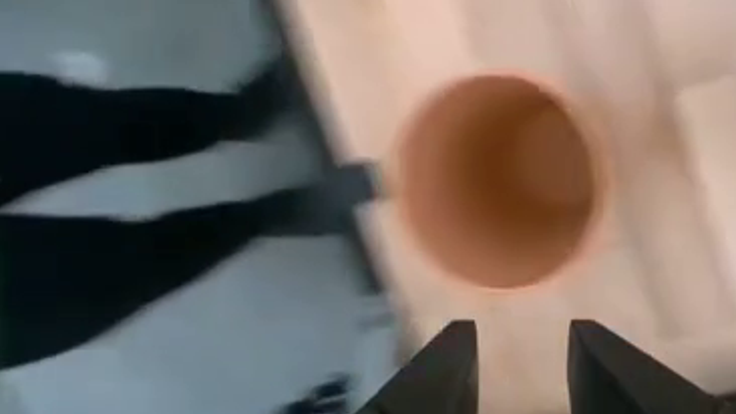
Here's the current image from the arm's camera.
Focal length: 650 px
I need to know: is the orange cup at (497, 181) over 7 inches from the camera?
Yes
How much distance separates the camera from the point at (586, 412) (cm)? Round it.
9 centimeters
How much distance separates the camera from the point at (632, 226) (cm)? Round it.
33 centimeters
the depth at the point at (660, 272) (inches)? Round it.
13 inches
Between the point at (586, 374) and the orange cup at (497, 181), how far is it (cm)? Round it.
25 centimeters
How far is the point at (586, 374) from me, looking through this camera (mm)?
89 millimeters
